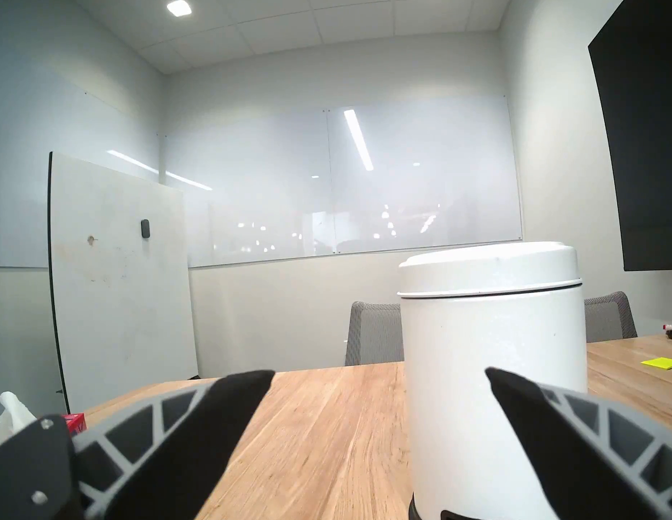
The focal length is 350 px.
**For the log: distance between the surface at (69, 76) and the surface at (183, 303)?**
Just about 182 cm.

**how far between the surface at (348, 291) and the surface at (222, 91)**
That's roughly 214 cm.

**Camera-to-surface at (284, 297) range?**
About 295 cm from the camera.

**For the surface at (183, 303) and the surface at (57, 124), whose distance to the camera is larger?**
The surface at (183, 303) lies farther out.

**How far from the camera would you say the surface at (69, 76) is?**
That's 219 cm.

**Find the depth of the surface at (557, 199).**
The camera is 199 cm from the surface at (557, 199).

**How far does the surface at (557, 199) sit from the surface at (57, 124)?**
Approximately 321 cm.

